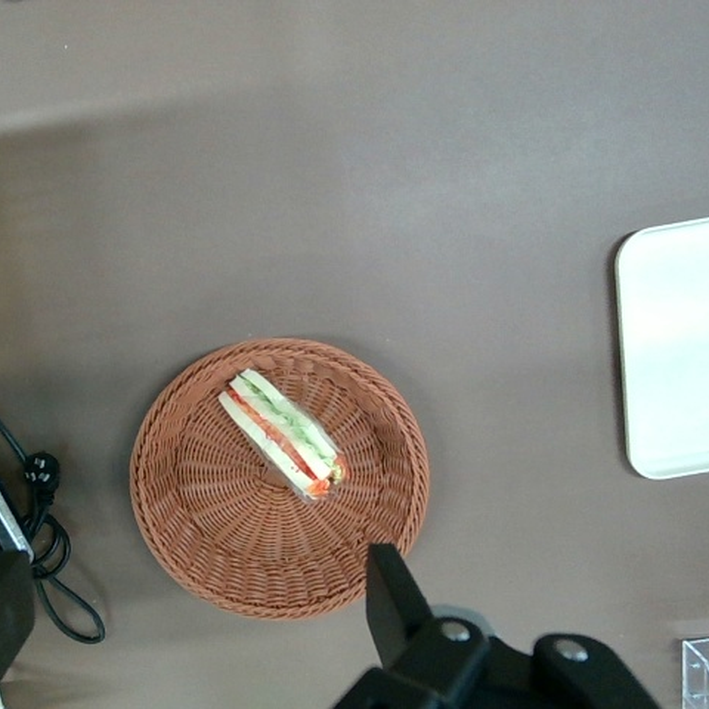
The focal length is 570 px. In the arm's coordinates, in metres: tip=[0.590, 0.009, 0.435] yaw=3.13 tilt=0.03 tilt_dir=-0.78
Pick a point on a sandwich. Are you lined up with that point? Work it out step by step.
Sandwich: at (282, 432)
Where the gripper would land: (267, 356)
Offset right in the picture ≈ 0.014 m
Offset up in the picture ≈ -0.061 m
Picture right, in the arm's axes = (cos(yaw), sin(yaw)) = (cos(3.13), sin(3.13)) = (-1.000, 0.012)
Picture up, in the arm's axes = (-sin(yaw), cos(yaw)) = (-0.012, -1.000)
Move = offset right × picture right + offset up × picture up = 0.014 × (-1.000, 0.012) + (-0.061) × (-0.012, -1.000) = (-0.013, 0.061) m
Goal = tip + move = (0.590, 0.009) + (-0.013, 0.061) = (0.577, 0.070) m
Distance to move = √((-0.013)² + 0.061²) = 0.062 m
Lined up (within 0.02 m)? 0.062 ≥ 0.02, so no
